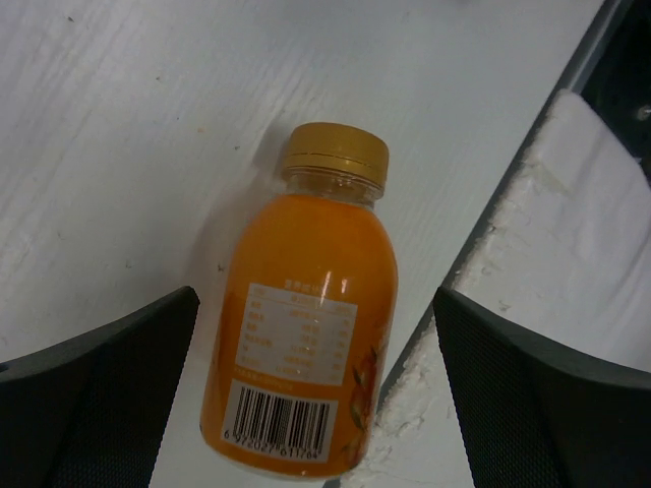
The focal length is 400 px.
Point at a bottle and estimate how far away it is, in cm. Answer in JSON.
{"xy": [290, 401], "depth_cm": 11.9}
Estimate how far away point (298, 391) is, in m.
0.119
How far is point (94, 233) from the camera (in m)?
0.145
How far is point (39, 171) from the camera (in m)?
0.133
